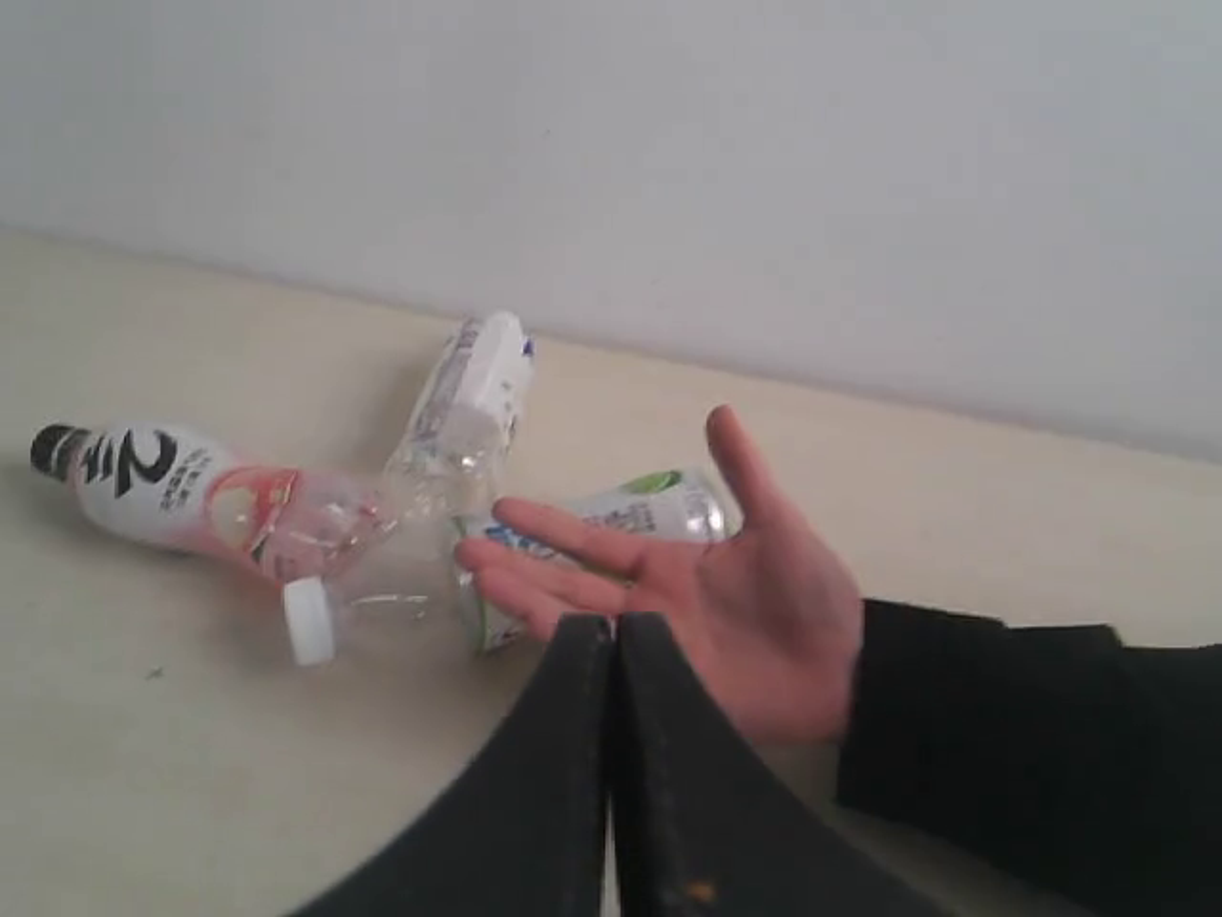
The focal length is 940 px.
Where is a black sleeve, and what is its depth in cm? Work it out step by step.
Pixel: (1058, 749)
Opposite edges: (1026, 879), (1054, 629)
Span in the image = √((1054 − 1026)² + (879 − 629)²) = 252 px
Actual span ≈ 8.9 cm
Depth = focal length × actual span / span in the image = 940 × 8.9 / 252 = 33.2 cm
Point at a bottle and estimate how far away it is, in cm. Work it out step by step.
Pixel: (163, 486)
Opposite edges: (193, 550), (223, 448)
Span in the image = √((223 − 193)² + (550 − 448)²) = 106 px
Actual span ≈ 5.4 cm
Depth = focal length × actual span / span in the image = 940 × 5.4 / 106 = 47.9 cm
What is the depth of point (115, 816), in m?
0.396
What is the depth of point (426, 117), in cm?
67.2
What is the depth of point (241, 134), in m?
0.715
